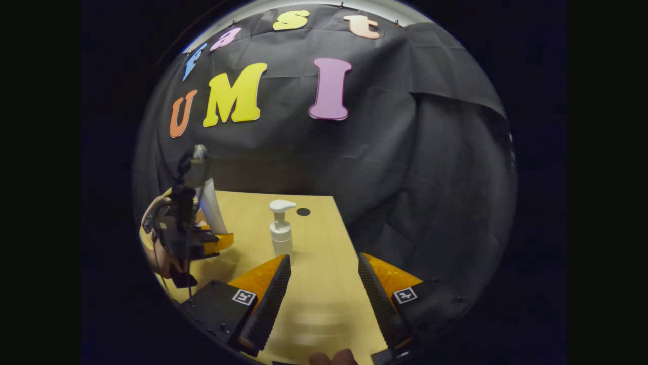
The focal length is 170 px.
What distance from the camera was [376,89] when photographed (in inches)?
23.91

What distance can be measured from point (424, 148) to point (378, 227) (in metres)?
0.61

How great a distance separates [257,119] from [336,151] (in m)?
0.41

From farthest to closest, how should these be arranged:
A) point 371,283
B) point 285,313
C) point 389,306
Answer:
point 285,313 > point 371,283 > point 389,306

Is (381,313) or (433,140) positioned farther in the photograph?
(433,140)

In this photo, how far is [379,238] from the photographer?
1048 mm

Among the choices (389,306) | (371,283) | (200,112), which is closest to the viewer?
(389,306)

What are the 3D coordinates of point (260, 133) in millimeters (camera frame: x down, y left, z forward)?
(-337, 274, 678)

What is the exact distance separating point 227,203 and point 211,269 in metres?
0.41

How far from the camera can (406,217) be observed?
2.768ft

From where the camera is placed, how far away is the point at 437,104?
1.729 ft

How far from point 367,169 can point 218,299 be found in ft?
2.72

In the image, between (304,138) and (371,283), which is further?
(304,138)

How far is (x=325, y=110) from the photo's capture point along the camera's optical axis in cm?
64.4

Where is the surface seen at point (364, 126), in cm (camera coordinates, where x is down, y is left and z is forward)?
(-37.9, -20.6, 69.8)

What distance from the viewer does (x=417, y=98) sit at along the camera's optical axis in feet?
2.05

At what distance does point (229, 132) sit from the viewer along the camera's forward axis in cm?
65.9

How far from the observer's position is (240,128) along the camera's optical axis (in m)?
0.66

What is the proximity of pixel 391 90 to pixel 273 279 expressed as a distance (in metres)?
0.93

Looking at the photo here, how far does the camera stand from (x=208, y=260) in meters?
0.35

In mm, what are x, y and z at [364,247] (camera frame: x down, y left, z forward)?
(383, -308, 1084)

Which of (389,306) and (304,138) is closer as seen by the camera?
(389,306)

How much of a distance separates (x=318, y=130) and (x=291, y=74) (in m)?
0.34
